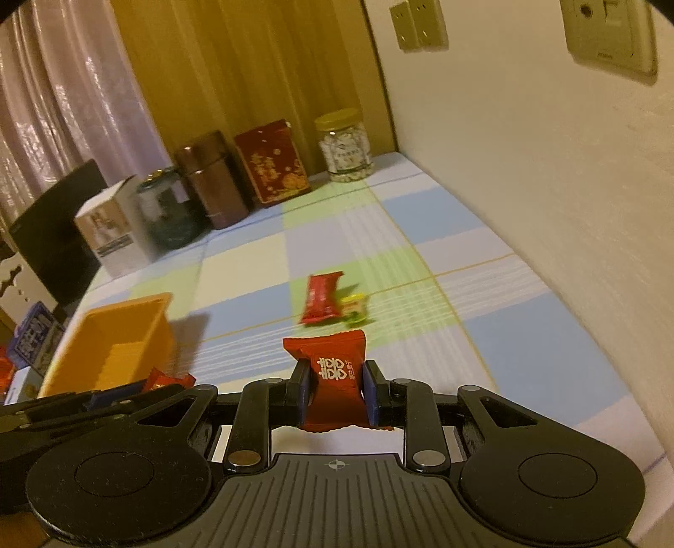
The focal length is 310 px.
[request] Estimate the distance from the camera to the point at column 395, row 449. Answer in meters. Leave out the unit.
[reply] 0.231
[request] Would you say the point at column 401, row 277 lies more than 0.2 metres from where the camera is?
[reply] Yes
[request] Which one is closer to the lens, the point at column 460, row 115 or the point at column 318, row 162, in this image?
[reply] point at column 460, row 115
